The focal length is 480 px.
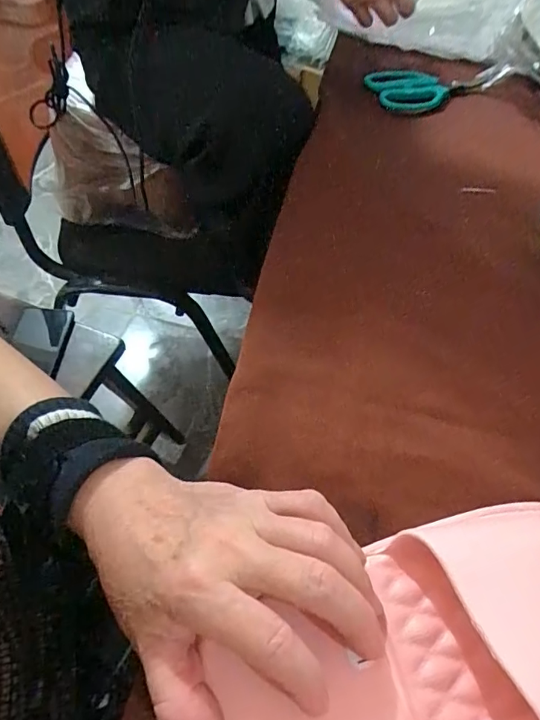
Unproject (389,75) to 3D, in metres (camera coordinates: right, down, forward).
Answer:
(0.129, -0.307, 0.521)

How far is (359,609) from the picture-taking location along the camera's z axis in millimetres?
198

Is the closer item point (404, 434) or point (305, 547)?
point (305, 547)

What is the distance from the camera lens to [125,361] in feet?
4.85

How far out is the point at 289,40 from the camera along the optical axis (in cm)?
177.7

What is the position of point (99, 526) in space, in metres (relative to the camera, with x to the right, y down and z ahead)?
(-0.082, 0.080, 0.232)

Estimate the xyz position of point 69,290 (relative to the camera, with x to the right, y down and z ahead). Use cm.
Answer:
(-35.3, -12.2, 84.8)

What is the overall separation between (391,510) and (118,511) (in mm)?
145

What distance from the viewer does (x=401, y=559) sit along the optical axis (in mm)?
242

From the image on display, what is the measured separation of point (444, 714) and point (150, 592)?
0.449 feet

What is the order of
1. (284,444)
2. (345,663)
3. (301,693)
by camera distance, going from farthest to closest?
(284,444) > (345,663) > (301,693)

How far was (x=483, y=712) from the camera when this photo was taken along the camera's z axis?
0.685ft

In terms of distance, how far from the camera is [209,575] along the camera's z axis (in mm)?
196

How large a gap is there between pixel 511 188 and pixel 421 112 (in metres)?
0.14

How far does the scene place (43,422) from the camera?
10.89 inches

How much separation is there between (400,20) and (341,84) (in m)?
0.13

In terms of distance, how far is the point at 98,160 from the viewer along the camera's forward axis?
0.78m

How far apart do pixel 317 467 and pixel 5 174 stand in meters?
0.74

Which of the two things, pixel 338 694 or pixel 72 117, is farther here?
pixel 72 117

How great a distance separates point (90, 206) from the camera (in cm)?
84.0

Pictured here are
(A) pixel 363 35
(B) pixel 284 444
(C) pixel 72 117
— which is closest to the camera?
(B) pixel 284 444

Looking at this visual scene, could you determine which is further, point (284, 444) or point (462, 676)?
point (284, 444)

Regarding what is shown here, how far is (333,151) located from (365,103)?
13.5 cm
